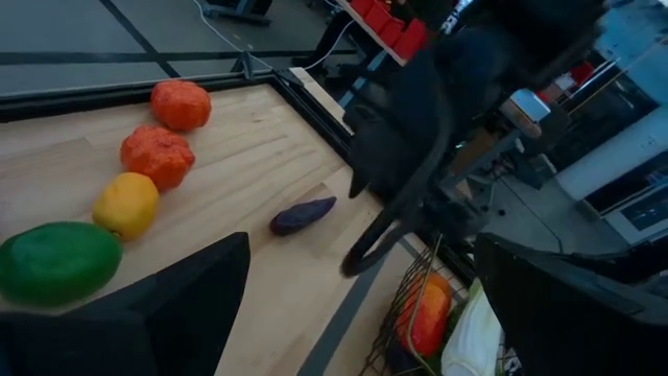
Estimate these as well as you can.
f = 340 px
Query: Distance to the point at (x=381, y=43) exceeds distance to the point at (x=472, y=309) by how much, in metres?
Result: 1.67
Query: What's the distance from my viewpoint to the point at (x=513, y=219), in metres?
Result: 3.66
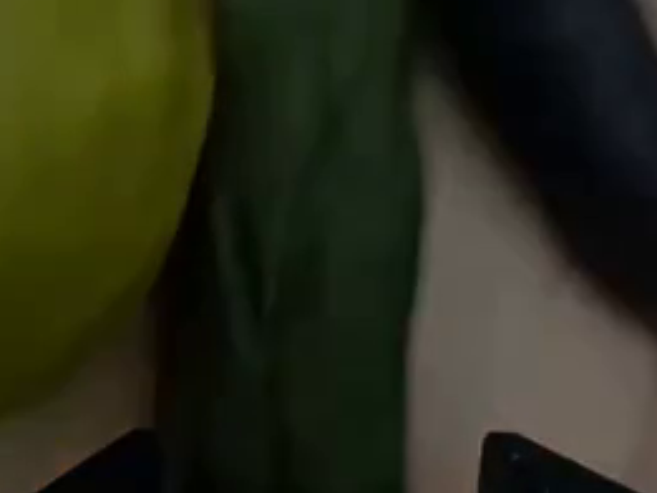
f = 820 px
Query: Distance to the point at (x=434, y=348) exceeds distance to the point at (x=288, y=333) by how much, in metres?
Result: 0.03
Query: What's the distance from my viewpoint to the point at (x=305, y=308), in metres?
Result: 0.10
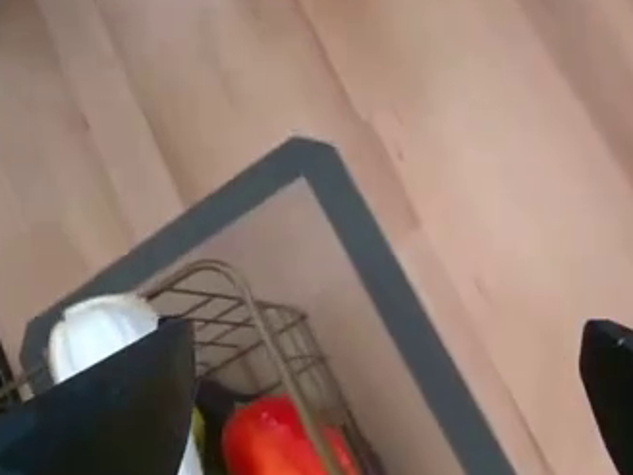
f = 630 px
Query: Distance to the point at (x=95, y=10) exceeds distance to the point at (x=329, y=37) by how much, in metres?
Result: 0.08
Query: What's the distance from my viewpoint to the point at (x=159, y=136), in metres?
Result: 0.45
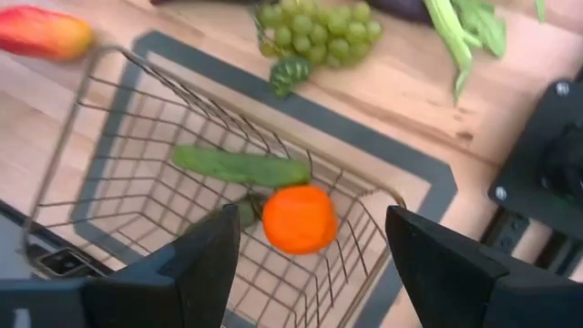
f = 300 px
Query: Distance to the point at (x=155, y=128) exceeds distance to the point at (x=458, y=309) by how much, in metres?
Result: 0.31
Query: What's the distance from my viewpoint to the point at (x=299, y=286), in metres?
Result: 0.35
